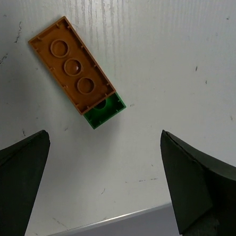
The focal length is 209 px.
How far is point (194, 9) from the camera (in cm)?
17.7
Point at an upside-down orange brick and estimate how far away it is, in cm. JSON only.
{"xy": [76, 66], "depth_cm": 15.2}
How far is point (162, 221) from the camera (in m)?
0.324
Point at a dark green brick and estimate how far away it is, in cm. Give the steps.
Pixel: (105, 111)
Edge pixels: (88, 122), (121, 99)
Apparent size = √((121 − 88)² + (122 − 99)²) = 40 px
Physical size ≈ 3.1 cm
Depth = focal length × physical size ÷ apparent size = 209 × 3.1 ÷ 40 = 16.2 cm
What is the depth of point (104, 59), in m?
0.174
